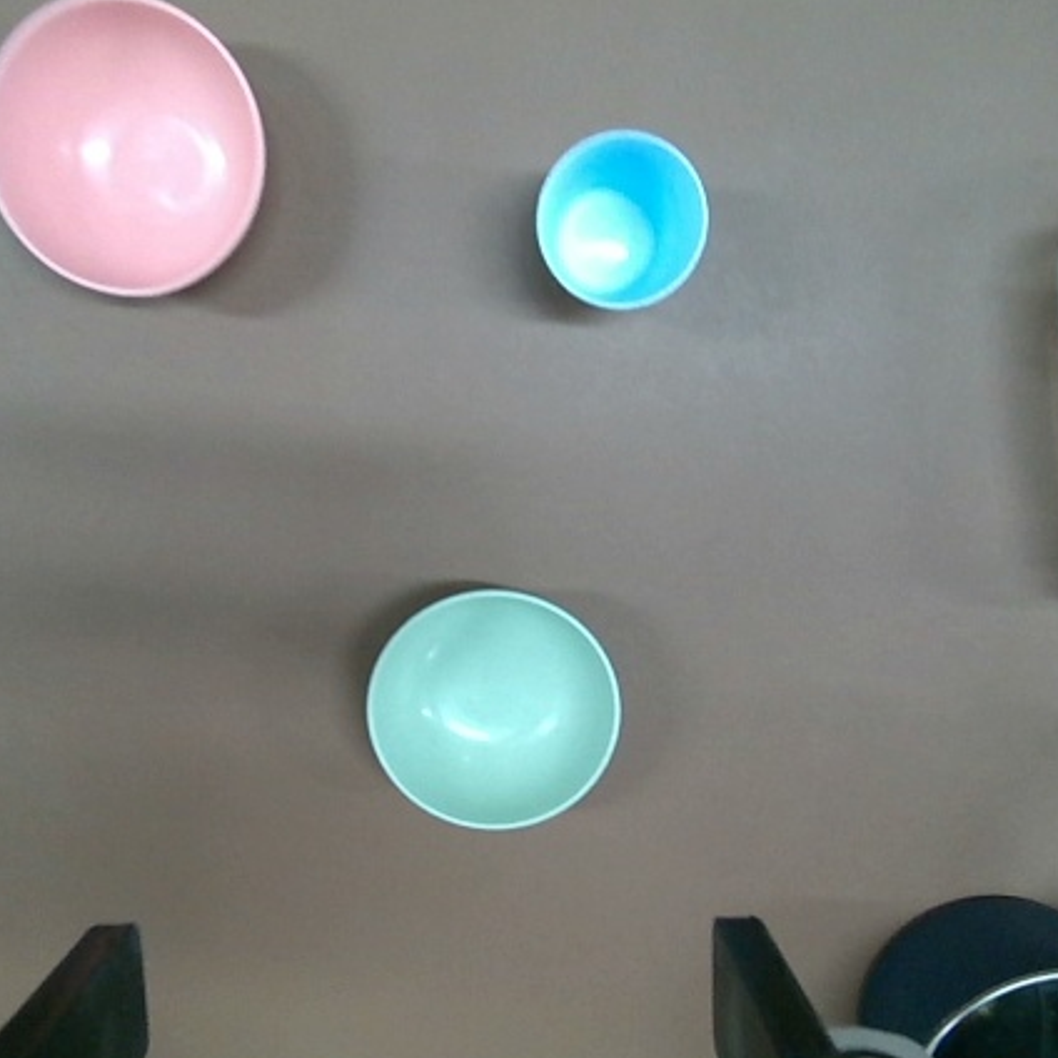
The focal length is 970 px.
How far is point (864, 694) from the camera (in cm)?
56.3
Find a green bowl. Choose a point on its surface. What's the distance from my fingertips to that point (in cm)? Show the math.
Where the fingertips would meet: at (431, 931), depth ≈ 16.4 cm
Green bowl: at (492, 694), depth ≈ 56.1 cm
Forward = object depth - fingertip depth = 56.1 - 16.4 = 39.7 cm
Right of the fingertips ≈ 1.0 cm
Down from the fingertips ≈ 0.7 cm
Straight-line distance = sqrt(forward^2 + right^2 + down^2) = sqrt(39.7^2 + 1.0^2 + 0.7^2) = 39.7 cm
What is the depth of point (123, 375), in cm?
53.1
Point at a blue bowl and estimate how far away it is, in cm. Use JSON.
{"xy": [625, 215], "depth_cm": 50.3}
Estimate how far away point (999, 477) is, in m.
0.534
